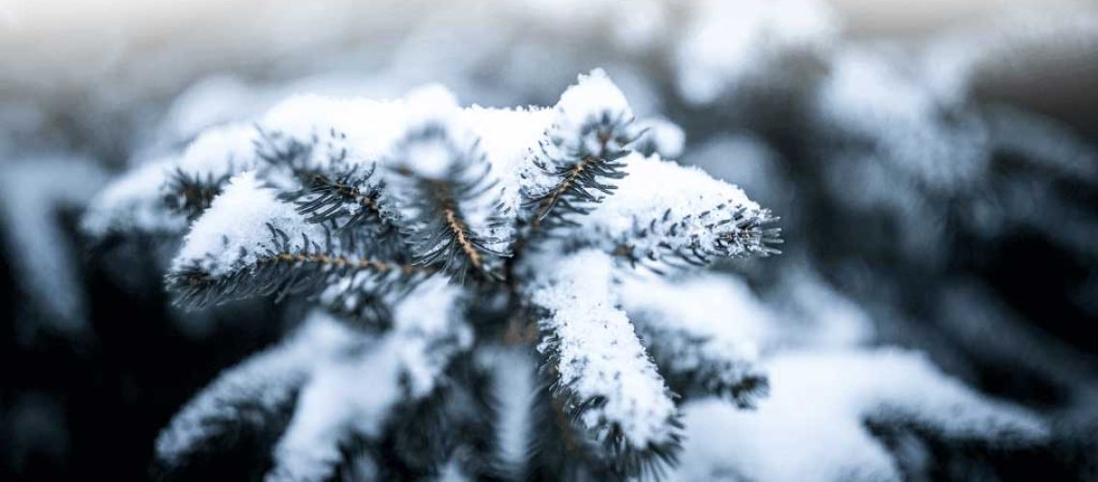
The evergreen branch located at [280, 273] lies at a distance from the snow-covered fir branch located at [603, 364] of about 5.4 inches.
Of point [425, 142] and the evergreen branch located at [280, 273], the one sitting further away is the evergreen branch located at [280, 273].
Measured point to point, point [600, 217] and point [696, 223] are 2.0 inches apart.
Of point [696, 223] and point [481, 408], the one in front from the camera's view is point [696, 223].
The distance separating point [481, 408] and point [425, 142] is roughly 9.2 inches.
